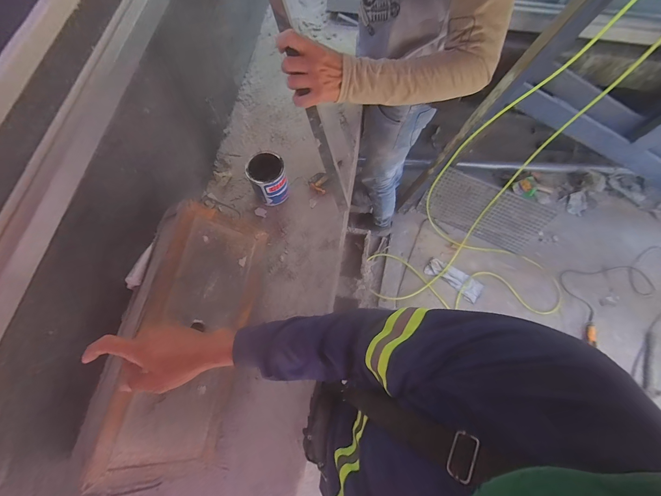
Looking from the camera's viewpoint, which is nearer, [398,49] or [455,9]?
[455,9]

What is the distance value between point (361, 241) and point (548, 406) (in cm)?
102.1

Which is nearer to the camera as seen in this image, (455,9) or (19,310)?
(19,310)

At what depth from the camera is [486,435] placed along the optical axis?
202 millimetres

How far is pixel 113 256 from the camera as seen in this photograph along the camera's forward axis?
0.55 meters

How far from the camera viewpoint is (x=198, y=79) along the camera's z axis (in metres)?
0.72

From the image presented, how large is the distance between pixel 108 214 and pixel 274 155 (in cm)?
39.2

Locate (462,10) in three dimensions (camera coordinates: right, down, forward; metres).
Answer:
(0.228, -0.410, 0.498)

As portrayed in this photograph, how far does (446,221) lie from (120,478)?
1561 millimetres

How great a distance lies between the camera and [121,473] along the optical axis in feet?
1.54

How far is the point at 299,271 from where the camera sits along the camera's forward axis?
78.1cm

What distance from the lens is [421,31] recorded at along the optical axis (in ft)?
2.12

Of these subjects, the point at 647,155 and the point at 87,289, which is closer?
the point at 87,289

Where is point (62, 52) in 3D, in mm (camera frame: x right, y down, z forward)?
(-371, -271, 401)

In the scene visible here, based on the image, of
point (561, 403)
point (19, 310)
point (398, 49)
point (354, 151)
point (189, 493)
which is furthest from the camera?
point (354, 151)

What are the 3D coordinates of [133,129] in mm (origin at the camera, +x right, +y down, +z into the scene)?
(-369, -222, 541)

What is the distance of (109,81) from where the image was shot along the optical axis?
18.72 inches

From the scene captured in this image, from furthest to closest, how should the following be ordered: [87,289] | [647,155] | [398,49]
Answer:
[647,155] → [398,49] → [87,289]

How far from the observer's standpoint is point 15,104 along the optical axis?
358 mm

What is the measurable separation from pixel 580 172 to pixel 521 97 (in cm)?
95.5

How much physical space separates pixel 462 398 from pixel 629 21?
1.49 m

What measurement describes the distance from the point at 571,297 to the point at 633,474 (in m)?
1.75

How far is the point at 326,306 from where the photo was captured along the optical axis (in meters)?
0.75
